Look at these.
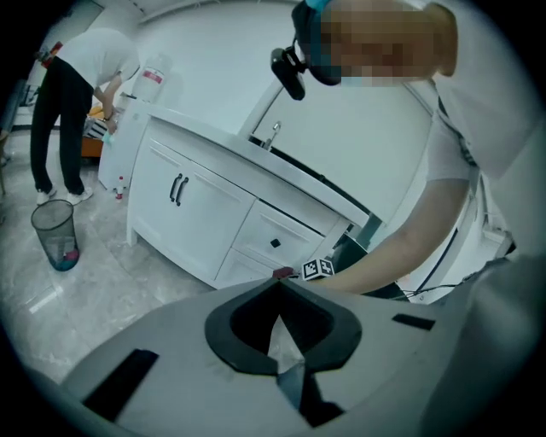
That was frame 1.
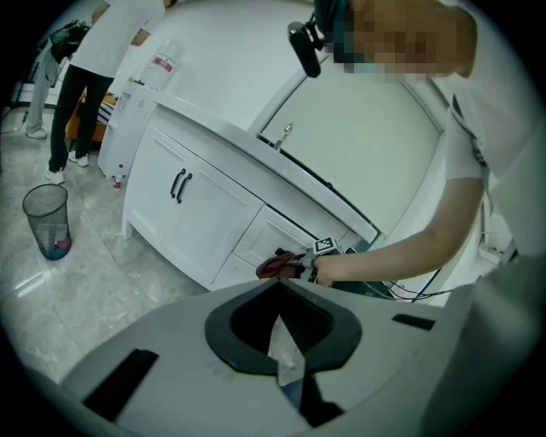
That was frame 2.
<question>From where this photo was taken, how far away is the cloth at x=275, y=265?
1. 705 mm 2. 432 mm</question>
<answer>2</answer>
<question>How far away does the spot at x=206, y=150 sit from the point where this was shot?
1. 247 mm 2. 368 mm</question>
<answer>2</answer>
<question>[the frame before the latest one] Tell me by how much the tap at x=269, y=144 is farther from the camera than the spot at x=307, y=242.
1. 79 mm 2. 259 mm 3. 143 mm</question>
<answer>2</answer>
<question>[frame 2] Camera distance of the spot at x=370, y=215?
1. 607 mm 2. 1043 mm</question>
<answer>2</answer>
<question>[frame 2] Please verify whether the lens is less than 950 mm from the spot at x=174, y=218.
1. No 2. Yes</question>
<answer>2</answer>
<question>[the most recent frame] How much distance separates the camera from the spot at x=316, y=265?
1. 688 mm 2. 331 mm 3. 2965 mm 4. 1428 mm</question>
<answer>2</answer>
